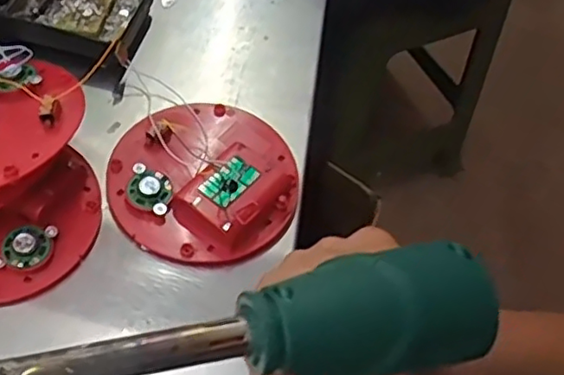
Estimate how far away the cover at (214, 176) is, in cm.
40.6
